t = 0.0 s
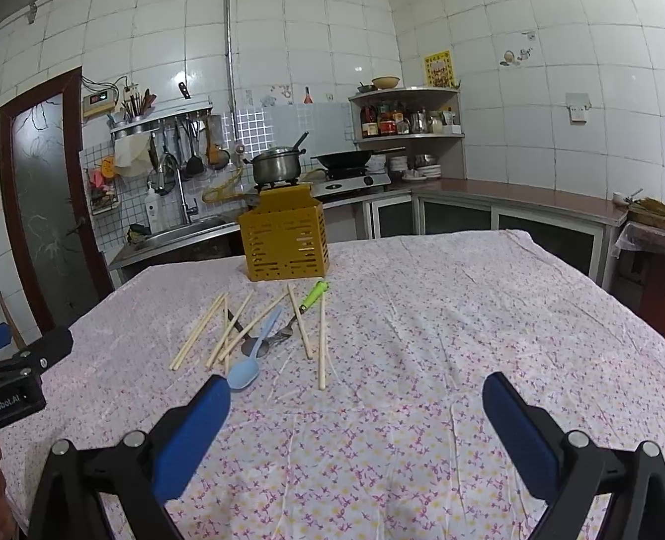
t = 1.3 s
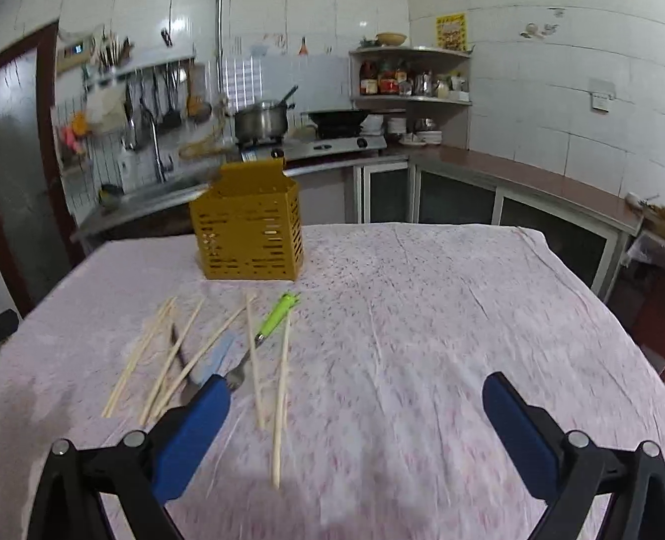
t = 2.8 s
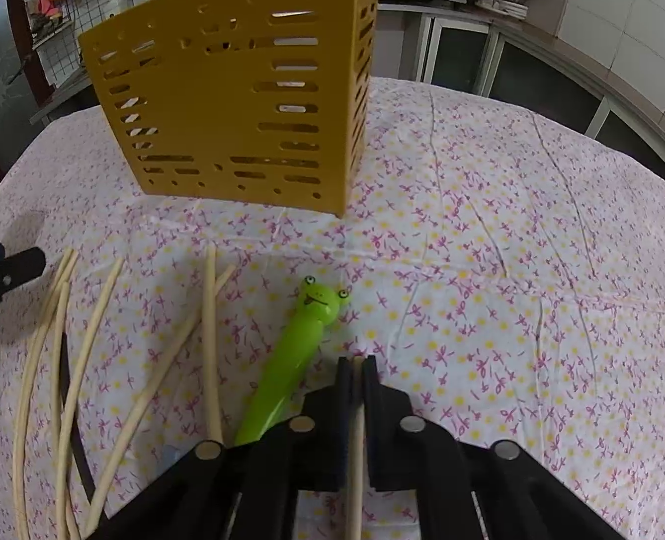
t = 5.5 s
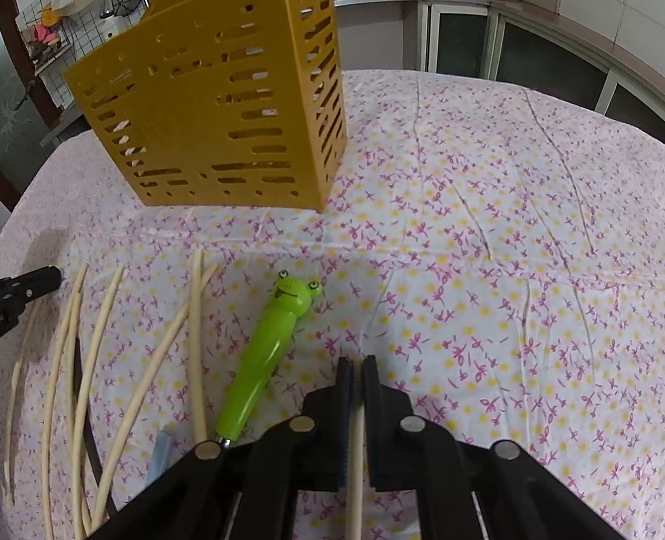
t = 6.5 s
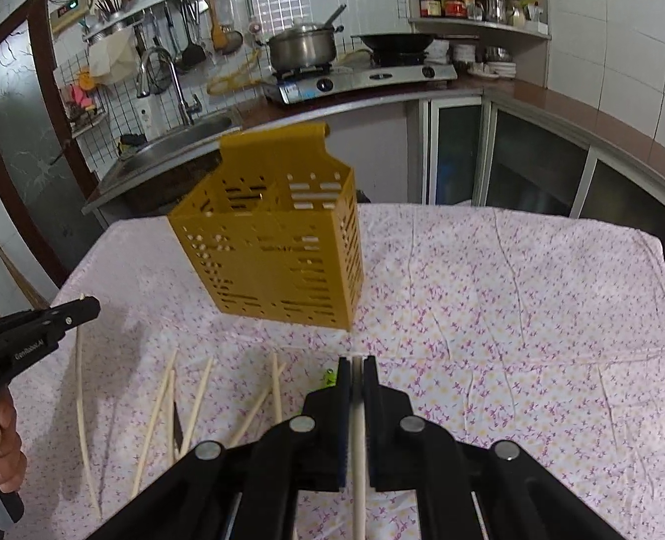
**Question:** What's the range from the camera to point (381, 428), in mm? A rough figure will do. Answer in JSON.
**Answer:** {"estimate_mm": 72}

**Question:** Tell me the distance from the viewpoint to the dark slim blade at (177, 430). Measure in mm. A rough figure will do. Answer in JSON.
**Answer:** {"estimate_mm": 227}

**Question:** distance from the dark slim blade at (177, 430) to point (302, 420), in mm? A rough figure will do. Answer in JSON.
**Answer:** {"estimate_mm": 232}

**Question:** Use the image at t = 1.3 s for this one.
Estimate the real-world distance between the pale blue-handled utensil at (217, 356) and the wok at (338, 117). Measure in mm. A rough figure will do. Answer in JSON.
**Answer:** {"estimate_mm": 1351}

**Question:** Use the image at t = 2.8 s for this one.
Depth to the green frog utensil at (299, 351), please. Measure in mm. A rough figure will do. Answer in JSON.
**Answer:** {"estimate_mm": 120}

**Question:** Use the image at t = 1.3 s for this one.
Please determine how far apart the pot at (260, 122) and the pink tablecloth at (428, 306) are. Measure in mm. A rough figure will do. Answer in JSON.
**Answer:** {"estimate_mm": 1147}

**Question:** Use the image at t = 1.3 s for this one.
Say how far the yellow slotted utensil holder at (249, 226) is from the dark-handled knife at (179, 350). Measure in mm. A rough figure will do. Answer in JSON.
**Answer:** {"estimate_mm": 193}

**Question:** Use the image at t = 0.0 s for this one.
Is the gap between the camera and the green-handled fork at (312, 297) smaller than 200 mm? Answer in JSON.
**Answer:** {"estimate": false}

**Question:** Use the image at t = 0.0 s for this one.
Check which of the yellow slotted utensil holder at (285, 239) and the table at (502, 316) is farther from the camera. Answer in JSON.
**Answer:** {"estimate": "yellow slotted utensil holder"}

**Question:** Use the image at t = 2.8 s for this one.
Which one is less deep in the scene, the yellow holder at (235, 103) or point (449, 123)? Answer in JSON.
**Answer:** {"estimate": "yellow holder at (235, 103)"}

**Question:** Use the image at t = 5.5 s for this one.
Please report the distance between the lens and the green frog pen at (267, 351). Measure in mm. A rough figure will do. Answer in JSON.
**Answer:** {"estimate_mm": 126}

